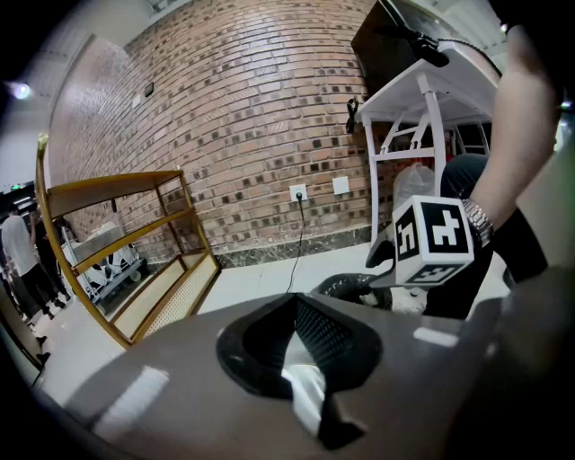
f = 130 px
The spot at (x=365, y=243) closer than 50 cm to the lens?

No

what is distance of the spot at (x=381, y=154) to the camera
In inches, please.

18.2 in

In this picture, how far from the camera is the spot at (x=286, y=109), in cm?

56.3 cm

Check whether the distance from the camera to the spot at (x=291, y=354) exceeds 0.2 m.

Yes

